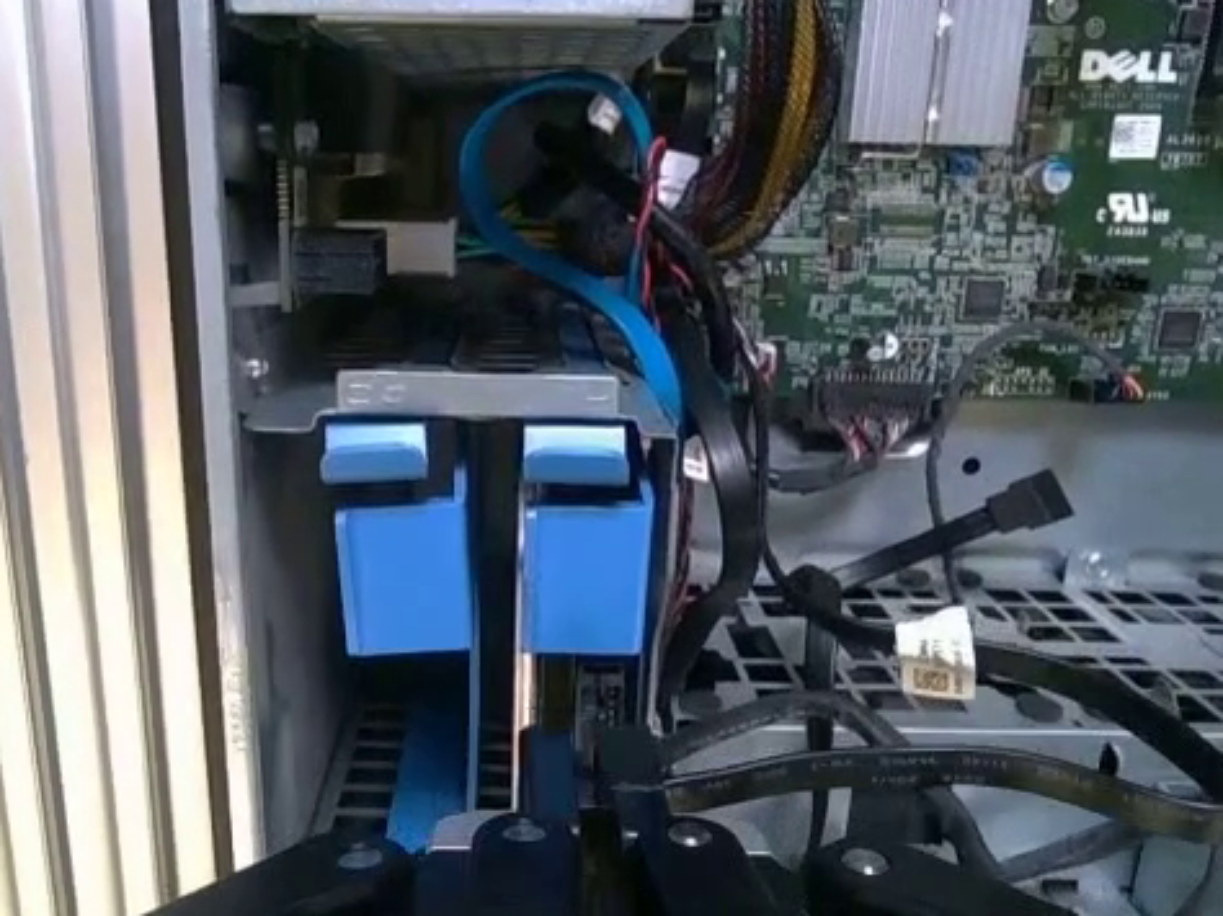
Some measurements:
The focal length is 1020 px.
Suppose a toy car drives from the finned silver heatsink at (x=940, y=34) straight to the photo's left side. Does it have to cross the middle of the photo? -> Yes.
In top-left-origin pixel coordinates, is the y of the white tag at (x=932, y=646) minus the y of the finned silver heatsink at (x=940, y=34) positive or negative? -> Positive.
For a loop over y counting up from 0 in top-left-origin pixel coordinates, which is reached first, the white tag at (x=932, y=646) or the finned silver heatsink at (x=940, y=34)? -> The finned silver heatsink.
If you moved each item into the custom-cut foam slot meant for the other, which would refuse to go in, the finned silver heatsink at (x=940, y=34) or the white tag at (x=932, y=646)? -> The finned silver heatsink.
